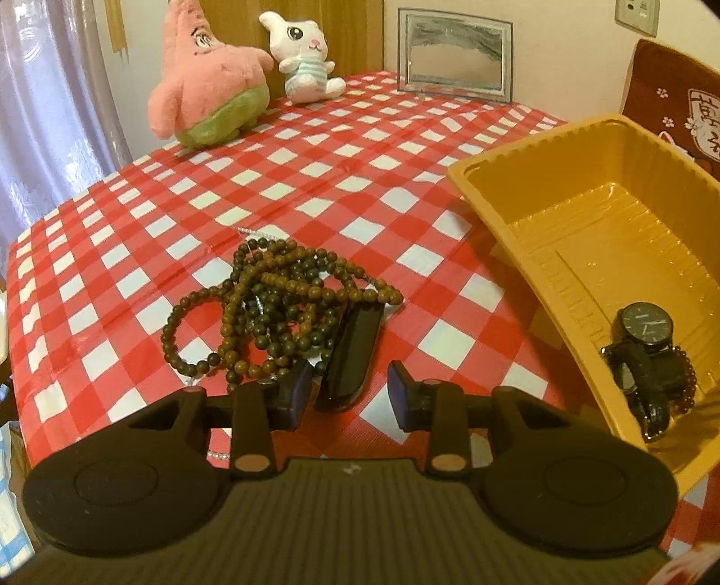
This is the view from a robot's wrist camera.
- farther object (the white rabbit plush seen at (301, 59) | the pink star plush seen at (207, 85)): The white rabbit plush
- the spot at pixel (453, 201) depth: 29.9 centimeters
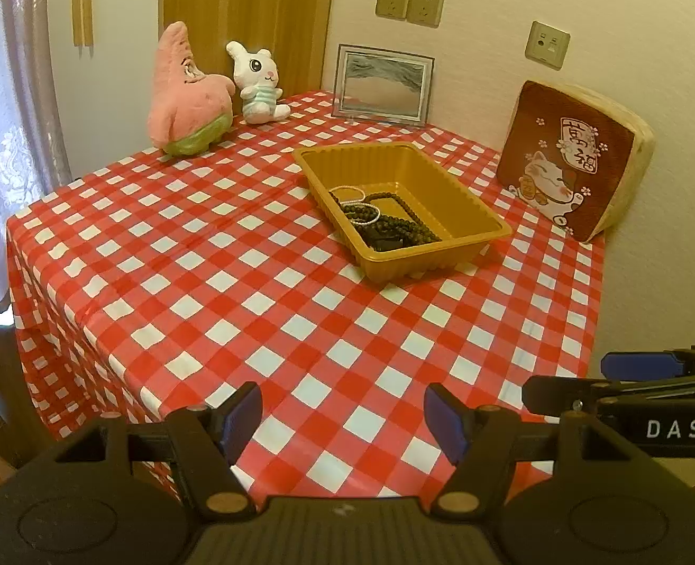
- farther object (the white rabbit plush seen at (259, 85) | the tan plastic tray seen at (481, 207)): The white rabbit plush
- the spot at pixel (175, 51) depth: 54.7 centimeters
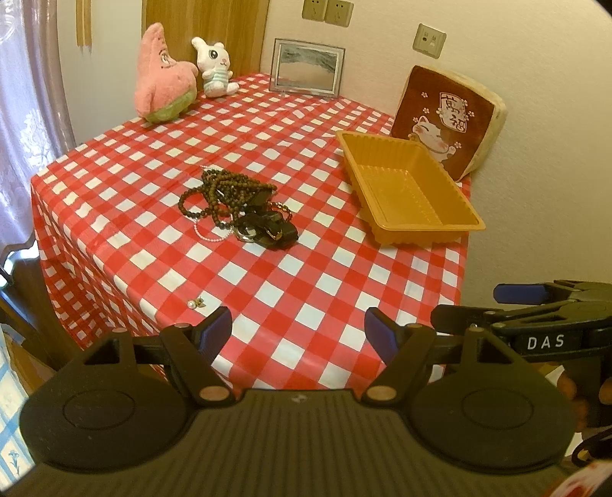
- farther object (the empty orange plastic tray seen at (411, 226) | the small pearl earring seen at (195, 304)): The empty orange plastic tray
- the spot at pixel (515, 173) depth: 69.9 centimeters
